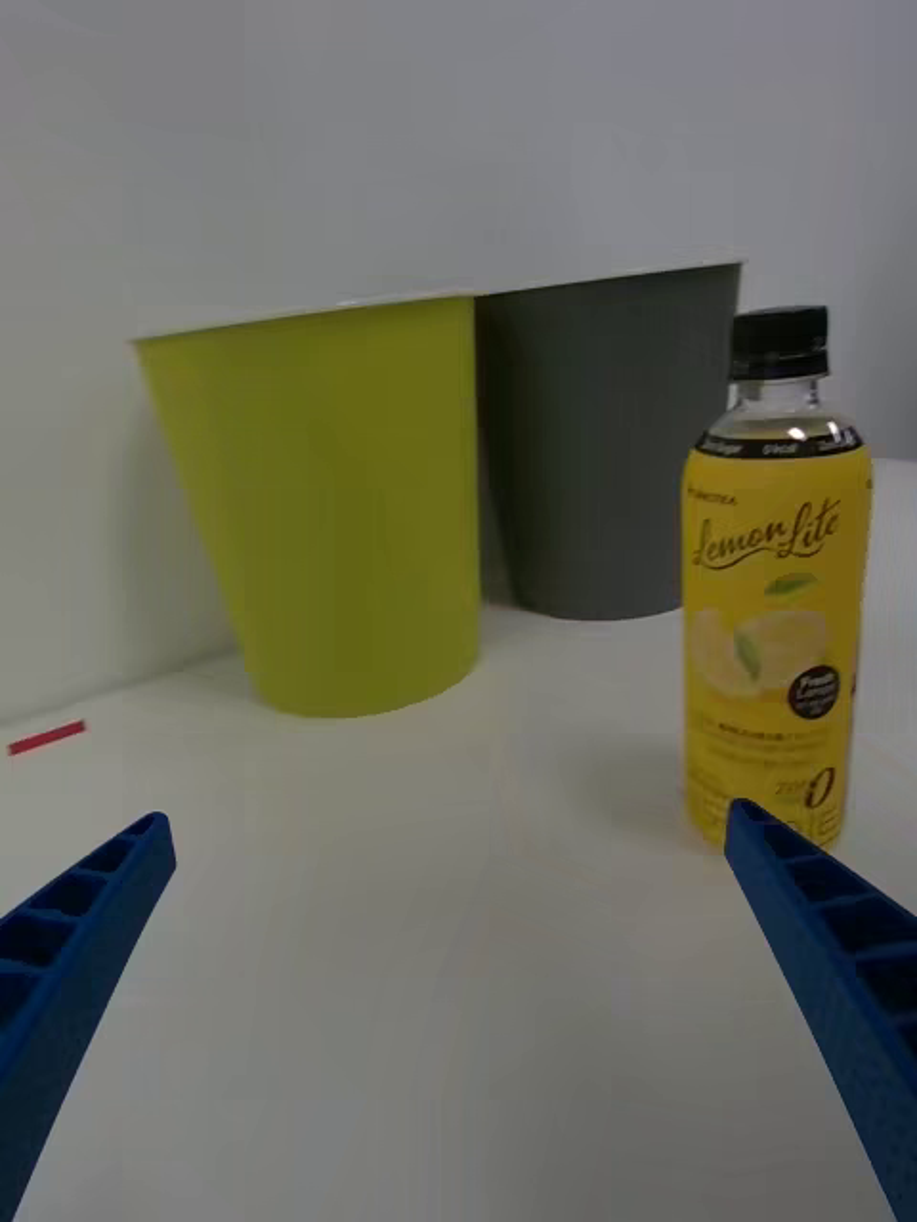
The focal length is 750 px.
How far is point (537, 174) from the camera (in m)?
0.601
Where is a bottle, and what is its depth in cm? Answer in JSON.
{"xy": [774, 611], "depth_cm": 25.4}
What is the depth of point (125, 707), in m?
0.505
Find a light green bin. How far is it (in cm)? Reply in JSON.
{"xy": [339, 506], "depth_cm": 39.6}
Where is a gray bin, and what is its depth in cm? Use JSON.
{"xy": [608, 447], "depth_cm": 48.4}
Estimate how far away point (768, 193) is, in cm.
73.5
